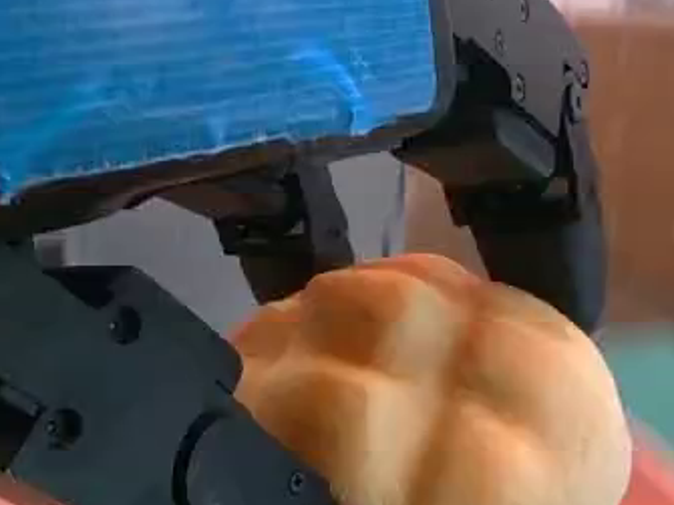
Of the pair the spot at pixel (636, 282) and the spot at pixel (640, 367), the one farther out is the spot at pixel (636, 282).
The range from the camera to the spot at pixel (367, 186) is 98.9 centimeters.
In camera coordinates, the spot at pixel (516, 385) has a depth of 12.8 centimeters.
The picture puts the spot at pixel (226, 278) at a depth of 104.8 centimeters.
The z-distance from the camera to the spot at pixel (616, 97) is 209.4 centimeters.
